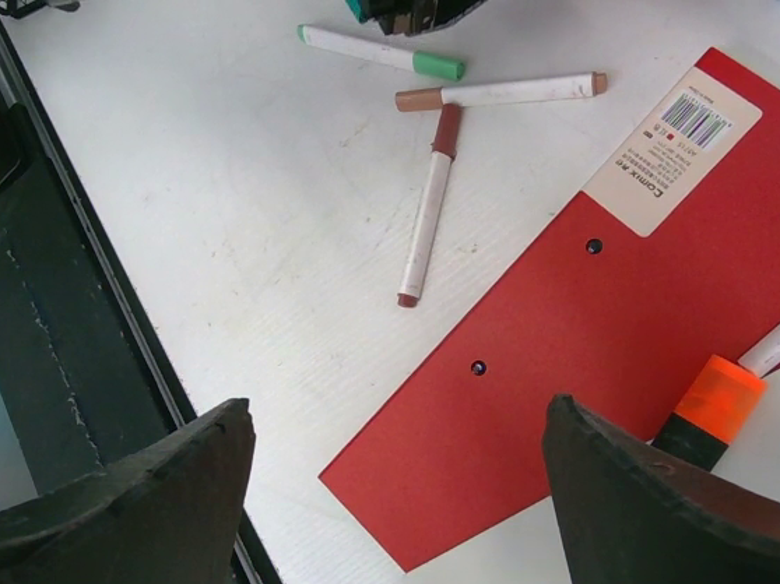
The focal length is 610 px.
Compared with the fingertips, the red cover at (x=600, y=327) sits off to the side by 10.1 centimetres to the right.
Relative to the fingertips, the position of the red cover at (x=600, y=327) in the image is higher.
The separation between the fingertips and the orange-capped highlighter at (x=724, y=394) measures 18.8 centimetres.
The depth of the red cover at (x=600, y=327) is 30.2 centimetres.
